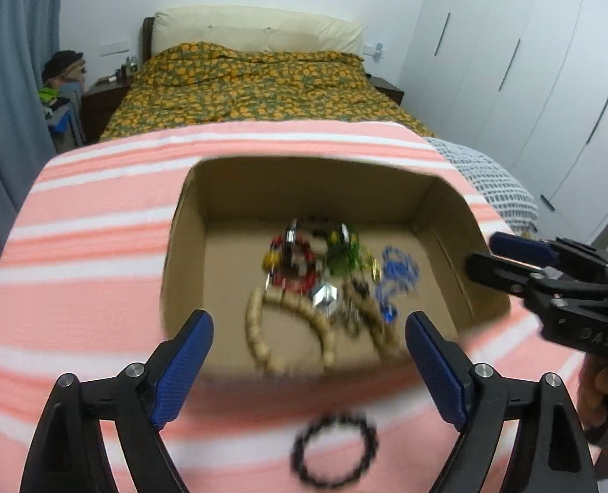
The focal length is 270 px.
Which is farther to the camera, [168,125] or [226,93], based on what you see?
[226,93]

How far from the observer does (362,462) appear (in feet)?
0.558

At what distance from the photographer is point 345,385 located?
220 millimetres

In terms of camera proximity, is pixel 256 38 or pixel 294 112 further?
pixel 256 38

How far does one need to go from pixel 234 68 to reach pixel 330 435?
1924 millimetres

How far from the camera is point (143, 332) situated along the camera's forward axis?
0.700 feet

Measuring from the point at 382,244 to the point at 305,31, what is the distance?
6.872 ft

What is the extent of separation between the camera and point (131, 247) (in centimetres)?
26.9

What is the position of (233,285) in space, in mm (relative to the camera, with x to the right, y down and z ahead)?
(-71, 39, 265)

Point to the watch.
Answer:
(294, 241)

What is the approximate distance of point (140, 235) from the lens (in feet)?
0.926

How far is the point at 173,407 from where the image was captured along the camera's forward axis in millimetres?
70

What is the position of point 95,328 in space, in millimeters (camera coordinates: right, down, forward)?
(-204, 81, 200)

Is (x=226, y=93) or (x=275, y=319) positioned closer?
(x=275, y=319)

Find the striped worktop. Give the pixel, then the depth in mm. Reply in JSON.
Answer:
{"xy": [80, 266], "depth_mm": 236}

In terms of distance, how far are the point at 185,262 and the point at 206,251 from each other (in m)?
0.069

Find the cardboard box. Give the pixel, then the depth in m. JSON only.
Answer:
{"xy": [182, 252], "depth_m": 0.207}

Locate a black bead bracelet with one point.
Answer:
(334,451)

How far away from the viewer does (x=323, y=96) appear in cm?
153.8

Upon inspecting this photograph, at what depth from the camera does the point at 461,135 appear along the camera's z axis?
6.020 ft

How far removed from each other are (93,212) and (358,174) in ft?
1.154
